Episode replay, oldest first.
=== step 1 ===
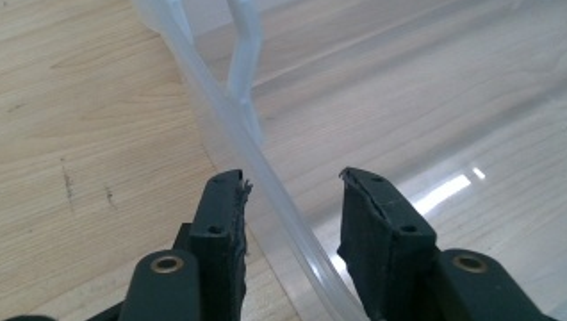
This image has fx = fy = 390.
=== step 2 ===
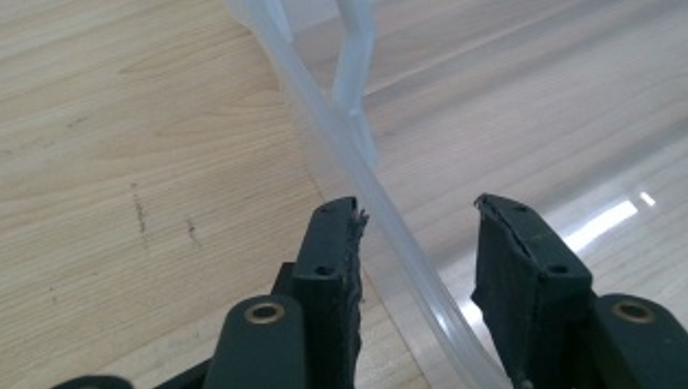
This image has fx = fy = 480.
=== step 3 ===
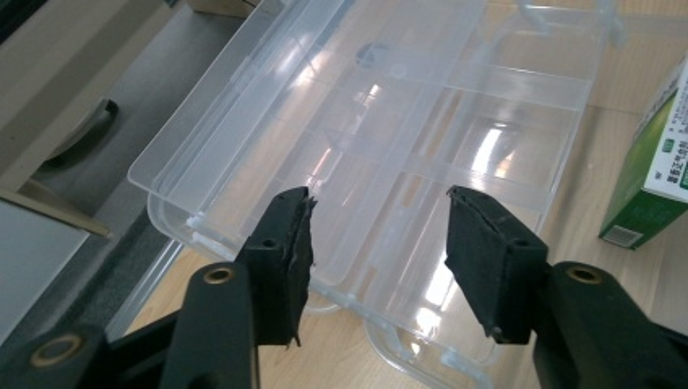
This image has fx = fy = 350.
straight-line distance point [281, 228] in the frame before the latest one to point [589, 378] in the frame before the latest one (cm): 16
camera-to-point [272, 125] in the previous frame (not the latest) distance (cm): 25
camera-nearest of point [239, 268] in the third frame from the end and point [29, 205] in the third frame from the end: point [239, 268] in the third frame from the end
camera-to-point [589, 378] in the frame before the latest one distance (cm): 7
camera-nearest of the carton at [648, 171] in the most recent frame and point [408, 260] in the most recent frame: carton at [648, 171] in the most recent frame
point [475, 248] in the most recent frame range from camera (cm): 9
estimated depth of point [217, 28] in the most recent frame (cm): 170
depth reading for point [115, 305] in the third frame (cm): 115
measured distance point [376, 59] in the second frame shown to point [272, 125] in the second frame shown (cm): 7
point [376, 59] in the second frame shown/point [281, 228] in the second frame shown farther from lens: point [376, 59] in the second frame shown
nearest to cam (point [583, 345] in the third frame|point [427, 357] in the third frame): point [583, 345] in the third frame
